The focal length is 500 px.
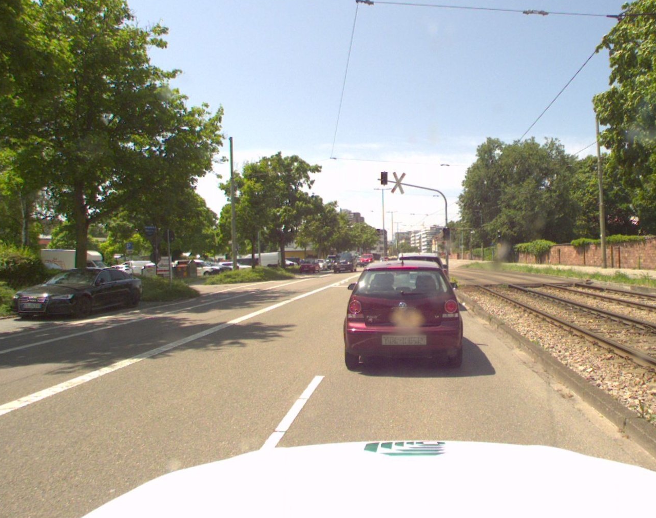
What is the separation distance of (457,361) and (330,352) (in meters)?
2.29

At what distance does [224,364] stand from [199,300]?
587 inches

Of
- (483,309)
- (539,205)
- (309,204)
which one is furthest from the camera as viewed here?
(539,205)

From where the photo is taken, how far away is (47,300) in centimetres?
1549

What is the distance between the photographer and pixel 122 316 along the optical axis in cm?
1635

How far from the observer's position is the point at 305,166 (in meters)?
52.1

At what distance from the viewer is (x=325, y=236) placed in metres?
71.4

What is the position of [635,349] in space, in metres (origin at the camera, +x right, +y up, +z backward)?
(4.90, -1.43, -7.30)

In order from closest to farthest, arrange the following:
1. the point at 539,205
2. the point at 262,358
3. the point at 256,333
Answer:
1. the point at 262,358
2. the point at 256,333
3. the point at 539,205

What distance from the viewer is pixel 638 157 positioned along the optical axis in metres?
23.9

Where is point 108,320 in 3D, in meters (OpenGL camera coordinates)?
(-6.02, -1.69, -15.07)

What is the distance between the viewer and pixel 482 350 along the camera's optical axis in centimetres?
778

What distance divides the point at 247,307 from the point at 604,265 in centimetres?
2768

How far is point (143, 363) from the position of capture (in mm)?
7607

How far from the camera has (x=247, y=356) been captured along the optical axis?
765 cm

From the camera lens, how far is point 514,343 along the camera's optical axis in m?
8.26

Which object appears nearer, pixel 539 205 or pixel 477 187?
pixel 539 205

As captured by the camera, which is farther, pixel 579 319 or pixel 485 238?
pixel 485 238

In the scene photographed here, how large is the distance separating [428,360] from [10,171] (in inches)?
853

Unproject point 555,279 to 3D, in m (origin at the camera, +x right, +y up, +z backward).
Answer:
(11.70, -1.05, -24.02)

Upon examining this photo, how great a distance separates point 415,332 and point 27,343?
859 cm

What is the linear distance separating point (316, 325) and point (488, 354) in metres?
4.80

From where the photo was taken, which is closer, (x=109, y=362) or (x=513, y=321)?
(x=109, y=362)
